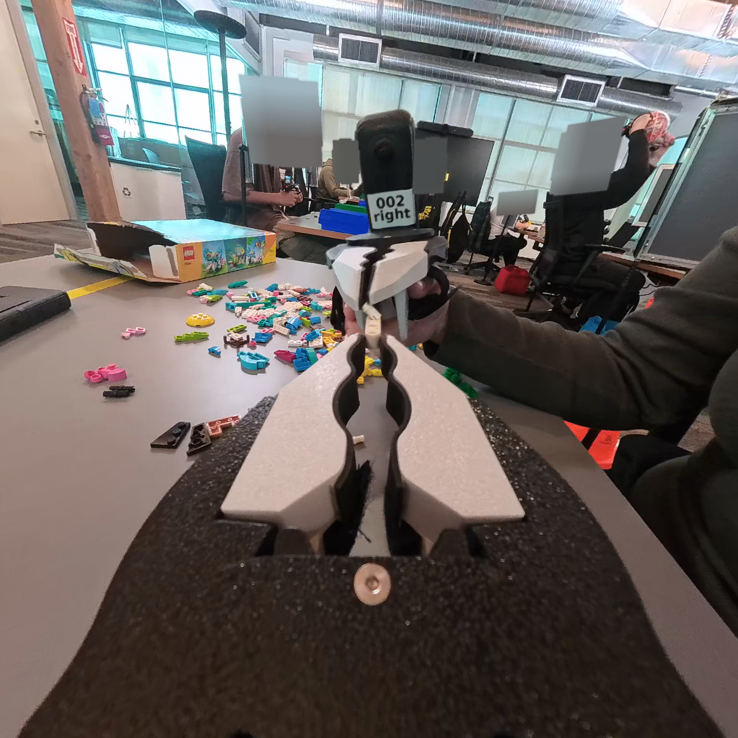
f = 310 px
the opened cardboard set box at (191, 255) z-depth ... 49.6 centimetres.
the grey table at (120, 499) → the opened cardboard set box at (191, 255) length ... 43.6 centimetres.
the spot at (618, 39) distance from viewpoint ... 384.2 centimetres.
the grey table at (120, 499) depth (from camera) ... 17.3 centimetres.
